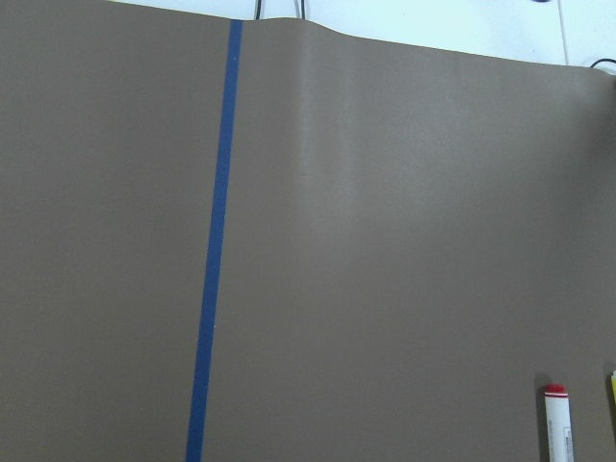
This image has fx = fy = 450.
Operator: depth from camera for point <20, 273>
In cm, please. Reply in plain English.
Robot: In camera coordinates, point <20, 273> has a depth of 30.0 centimetres.
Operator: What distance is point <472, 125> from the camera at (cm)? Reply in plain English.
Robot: In this image, the depth of point <472, 125> is roughly 38.7 centimetres.
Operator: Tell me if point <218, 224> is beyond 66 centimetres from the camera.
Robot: no
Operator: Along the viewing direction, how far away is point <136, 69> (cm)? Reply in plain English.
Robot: From the viewpoint of this photo, point <136, 69> is 34.7 centimetres away.
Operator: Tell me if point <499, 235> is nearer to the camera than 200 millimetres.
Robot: no
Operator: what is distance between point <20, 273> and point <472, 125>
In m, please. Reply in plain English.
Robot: distance from point <20, 273> to point <472, 125> is roughly 0.367 metres
